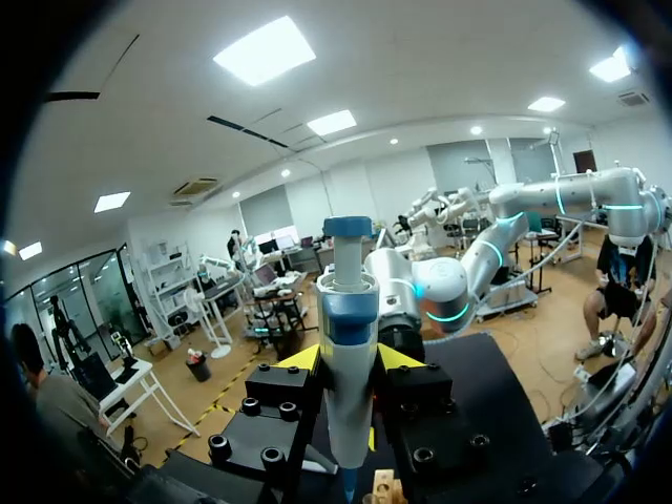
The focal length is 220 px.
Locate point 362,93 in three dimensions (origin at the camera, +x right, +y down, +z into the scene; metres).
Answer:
(0.180, -1.915, 1.996)

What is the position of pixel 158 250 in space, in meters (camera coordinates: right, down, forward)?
(-3.710, -0.241, 3.210)

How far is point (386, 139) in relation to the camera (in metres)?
3.672

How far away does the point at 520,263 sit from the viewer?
110.37 inches

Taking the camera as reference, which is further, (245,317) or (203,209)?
(203,209)

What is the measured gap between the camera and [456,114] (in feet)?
9.306

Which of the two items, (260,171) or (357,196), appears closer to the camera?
(260,171)

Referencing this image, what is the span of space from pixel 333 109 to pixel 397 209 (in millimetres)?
3164

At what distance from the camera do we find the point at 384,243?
2578 mm

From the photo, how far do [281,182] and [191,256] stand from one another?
2832mm

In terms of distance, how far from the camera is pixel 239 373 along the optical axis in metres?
2.021

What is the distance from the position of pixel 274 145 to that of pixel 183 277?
3334mm

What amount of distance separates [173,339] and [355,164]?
5281mm

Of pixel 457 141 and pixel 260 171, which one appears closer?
pixel 260 171

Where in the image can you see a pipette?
[348,309]

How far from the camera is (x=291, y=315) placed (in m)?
2.925

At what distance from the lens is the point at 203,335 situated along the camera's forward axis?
3.186 meters

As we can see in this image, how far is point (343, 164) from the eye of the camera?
16.264 feet
